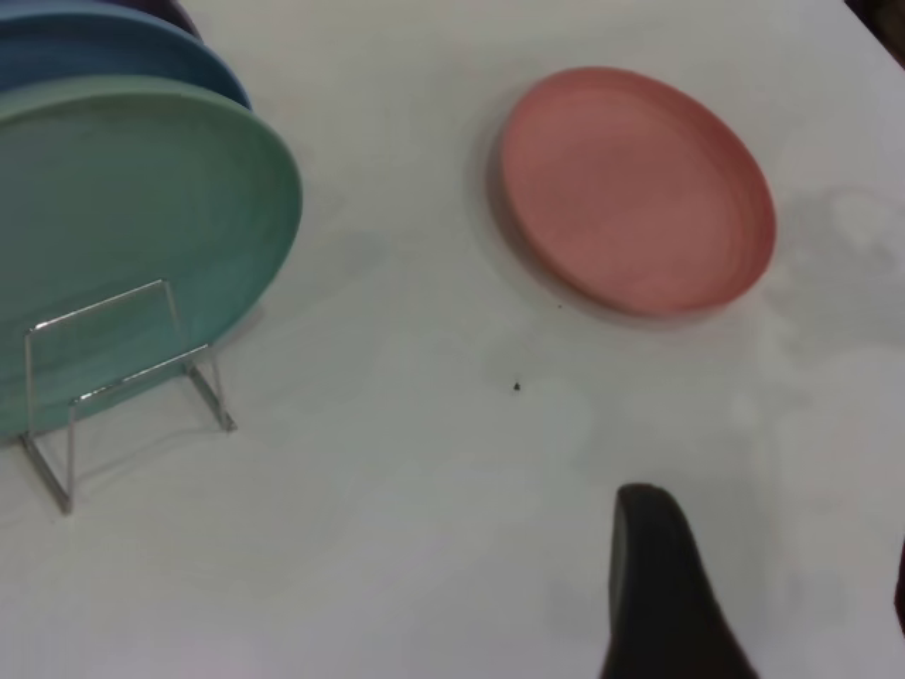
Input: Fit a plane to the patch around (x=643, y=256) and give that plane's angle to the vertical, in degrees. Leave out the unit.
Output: 90
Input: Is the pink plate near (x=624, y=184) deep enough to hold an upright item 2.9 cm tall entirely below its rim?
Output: No
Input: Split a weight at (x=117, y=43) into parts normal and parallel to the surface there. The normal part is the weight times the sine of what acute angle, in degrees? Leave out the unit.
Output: 9
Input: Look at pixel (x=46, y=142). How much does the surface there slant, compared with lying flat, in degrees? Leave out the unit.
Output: 90
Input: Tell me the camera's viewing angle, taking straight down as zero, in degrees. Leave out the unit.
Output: 33
